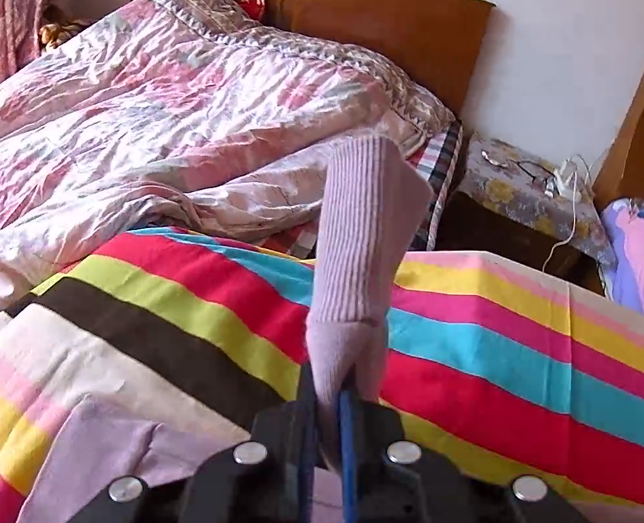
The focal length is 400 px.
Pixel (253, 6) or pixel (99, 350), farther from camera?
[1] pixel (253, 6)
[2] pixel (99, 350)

[1]

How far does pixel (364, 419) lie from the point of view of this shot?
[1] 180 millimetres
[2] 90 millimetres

[2]

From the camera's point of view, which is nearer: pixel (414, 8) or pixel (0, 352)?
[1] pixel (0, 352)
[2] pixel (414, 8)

[1]

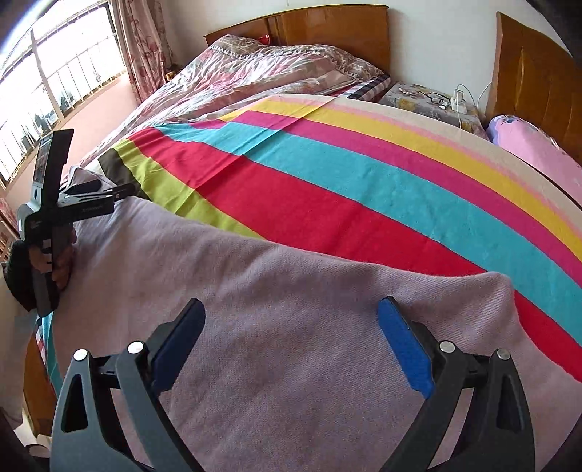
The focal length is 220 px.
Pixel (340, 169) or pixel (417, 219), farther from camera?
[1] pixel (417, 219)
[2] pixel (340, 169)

[2]

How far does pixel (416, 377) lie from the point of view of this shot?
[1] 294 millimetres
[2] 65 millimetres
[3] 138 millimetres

[2]

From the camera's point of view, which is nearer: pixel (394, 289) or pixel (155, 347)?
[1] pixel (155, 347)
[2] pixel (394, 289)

[1]

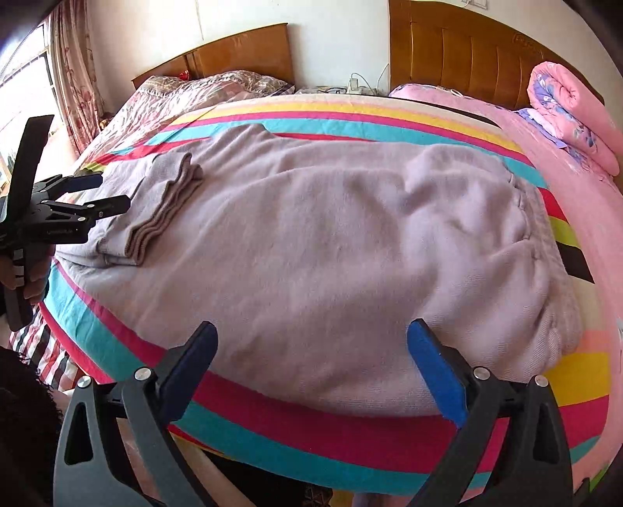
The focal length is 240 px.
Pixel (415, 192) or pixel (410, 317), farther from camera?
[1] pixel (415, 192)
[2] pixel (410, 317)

[1]

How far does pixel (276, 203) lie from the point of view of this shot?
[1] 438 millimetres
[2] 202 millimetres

[2]

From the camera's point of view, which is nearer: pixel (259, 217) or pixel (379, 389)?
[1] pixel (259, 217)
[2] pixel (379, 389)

[2]

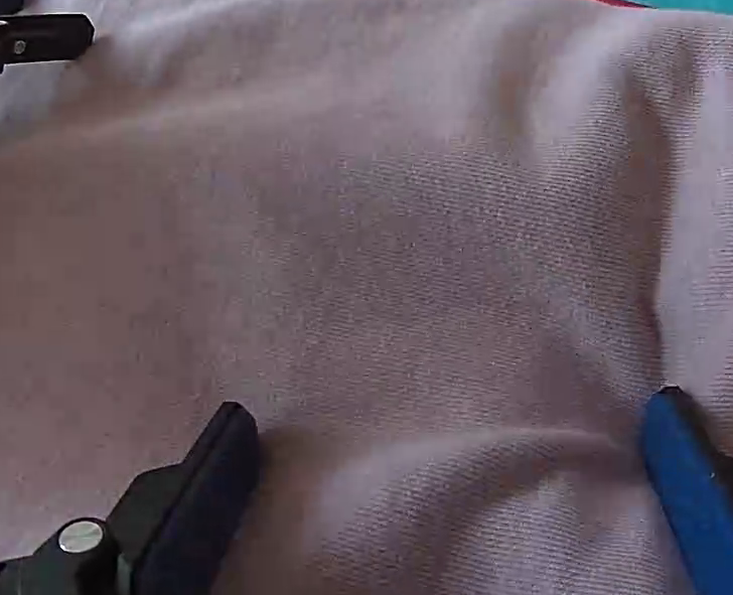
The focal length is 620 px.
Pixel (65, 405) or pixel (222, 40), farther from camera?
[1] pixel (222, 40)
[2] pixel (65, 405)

[1]

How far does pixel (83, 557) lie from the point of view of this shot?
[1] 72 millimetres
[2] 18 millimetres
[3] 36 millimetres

[1]

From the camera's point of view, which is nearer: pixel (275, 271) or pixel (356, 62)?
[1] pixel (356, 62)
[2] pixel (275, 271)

[2]

